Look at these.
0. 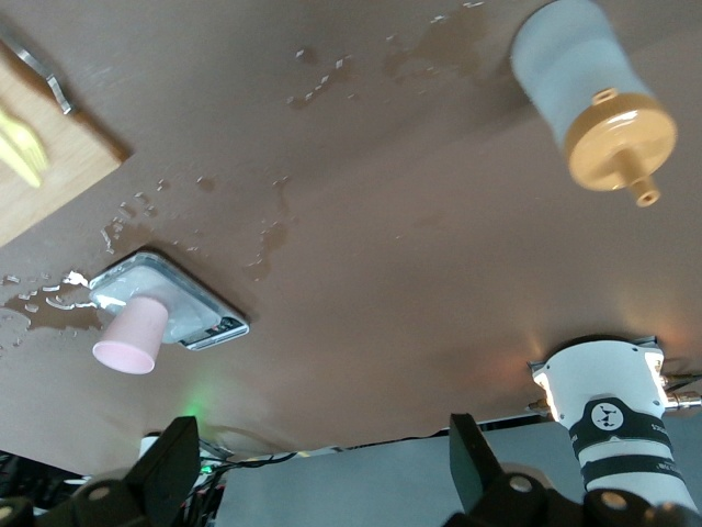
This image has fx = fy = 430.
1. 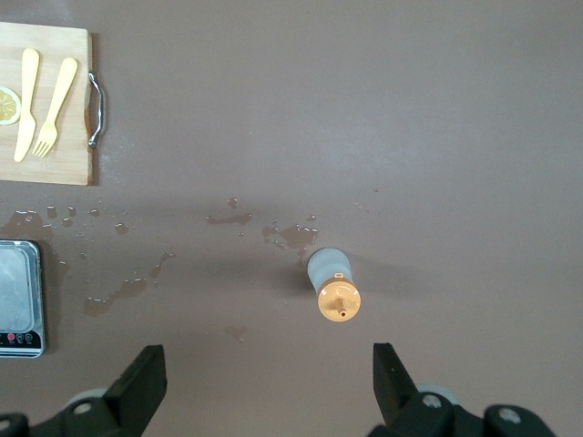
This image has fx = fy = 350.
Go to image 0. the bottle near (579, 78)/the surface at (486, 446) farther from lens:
bottle near (579, 78)
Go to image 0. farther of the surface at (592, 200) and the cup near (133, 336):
cup near (133, 336)
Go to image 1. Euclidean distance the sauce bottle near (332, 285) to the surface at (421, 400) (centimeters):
33
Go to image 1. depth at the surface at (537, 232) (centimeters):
58
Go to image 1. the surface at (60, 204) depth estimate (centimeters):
58
